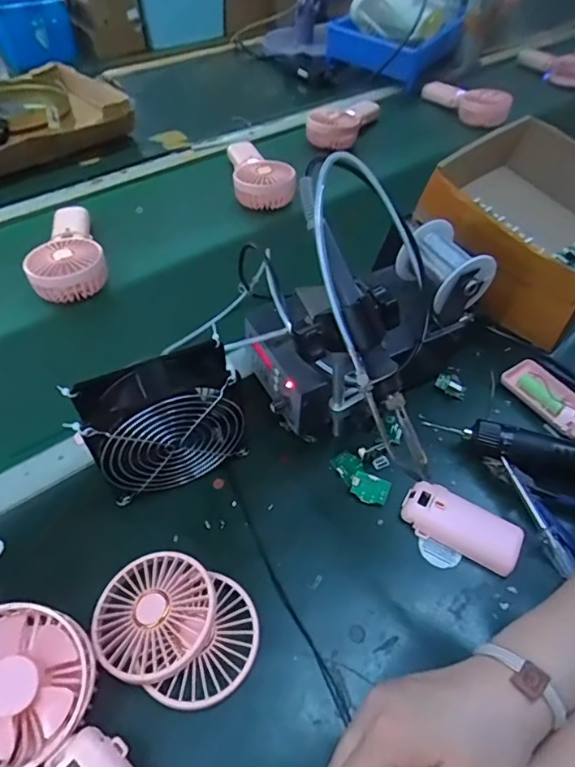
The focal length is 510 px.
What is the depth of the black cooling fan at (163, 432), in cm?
41.4
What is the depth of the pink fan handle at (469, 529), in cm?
41.9
